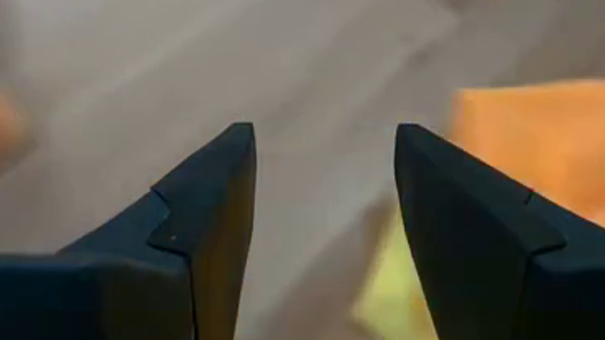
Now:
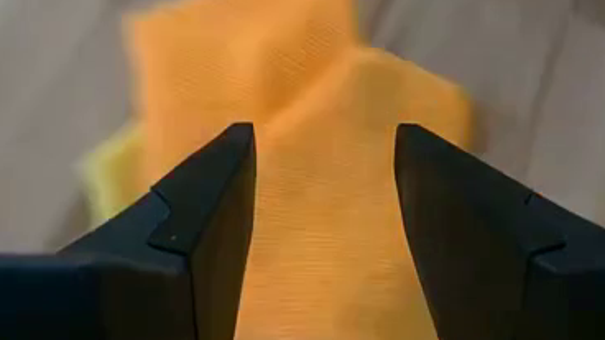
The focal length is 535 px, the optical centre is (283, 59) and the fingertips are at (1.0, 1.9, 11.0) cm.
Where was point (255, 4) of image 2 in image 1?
[568, 115]
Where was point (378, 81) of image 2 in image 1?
out of view
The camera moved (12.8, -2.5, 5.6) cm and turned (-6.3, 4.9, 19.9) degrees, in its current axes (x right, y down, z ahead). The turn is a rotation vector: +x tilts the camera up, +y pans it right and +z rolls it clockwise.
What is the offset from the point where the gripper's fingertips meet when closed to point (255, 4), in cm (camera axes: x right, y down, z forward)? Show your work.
In image 1: (568, 115)
Lens distortion: small
Without the rotation = (568, 115) rotated by (6.3, -4.9, -19.9) degrees = (506, -33)
Parallax in x = 506 - 255 = 251 px
Pixels from centre = 506 - 283 = 223 px
Depth = (focal length * move right - pixels from centre * move ahead) / parallax = (535 * 12.8 - 223 * 5.6) / 251 = (6848 - 1248.8) / 251 = 5599.2 / 251 = 22.3 cm
Right of the camera = (x - centre x) * depth / focal length = (255 - 283) * 22.3 / 535 = -1.2 cm
Down from the camera = (y - centre y) * depth / focal length = (4 - 59) * 22.3 / 535 = -2.3 cm
From the fingertips = (right, down, depth) - fingertips = (-1.2, -2.3, 22.3) - (1.0, 1.9, 11.0) = (-2.2, -4.2, 11.3) cm
If I closed now, would that point be between the fingertips? no
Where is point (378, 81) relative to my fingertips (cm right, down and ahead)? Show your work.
In image 1: out of view, so can't triangulate
Depth by eye ~ 20.0 cm
Right of the camera = (x - centre x) * depth / focal length = (378 - 283) * 20.0 / 535 = 3.6 cm
Down from the camera = (y - centre y) * depth / focal length = (81 - 59) * 20.0 / 535 = 0.8 cm
From the fingertips = (right, down, depth) - fingertips = (3.6, 0.8, 20.0) - (1.0, 1.9, 11.0) = (2.6, -1.1, 9.0) cm
If I closed now, would that point be between the fingertips? no
